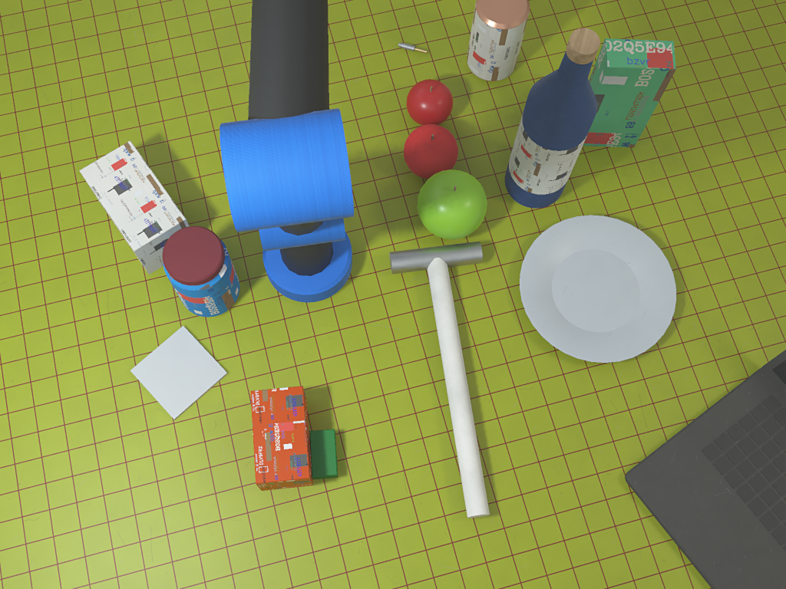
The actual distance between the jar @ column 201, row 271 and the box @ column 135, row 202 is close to 141 millimeters.
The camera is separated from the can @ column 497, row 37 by 1144 millimeters.
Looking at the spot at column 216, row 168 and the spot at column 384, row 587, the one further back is the spot at column 216, row 168.
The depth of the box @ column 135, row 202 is 1085 millimeters.
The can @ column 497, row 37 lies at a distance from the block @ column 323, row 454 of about 541 millimeters.
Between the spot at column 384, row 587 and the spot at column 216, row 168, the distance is 551 millimeters.
